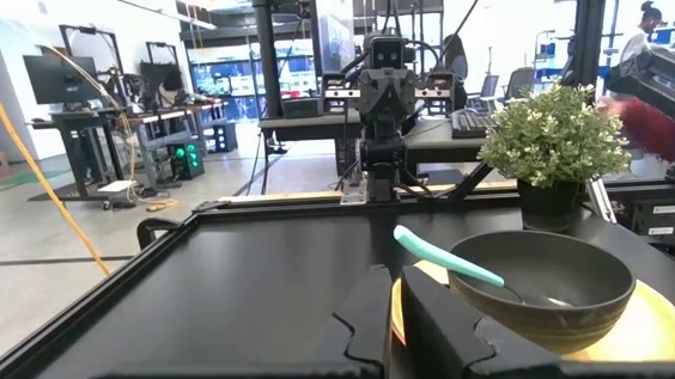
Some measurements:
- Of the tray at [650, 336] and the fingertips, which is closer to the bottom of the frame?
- the tray at [650, 336]
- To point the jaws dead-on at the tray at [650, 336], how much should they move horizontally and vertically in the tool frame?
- 9.4 in to the right and 6.1 in down
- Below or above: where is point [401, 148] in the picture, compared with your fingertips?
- above
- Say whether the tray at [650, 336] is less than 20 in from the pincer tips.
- yep
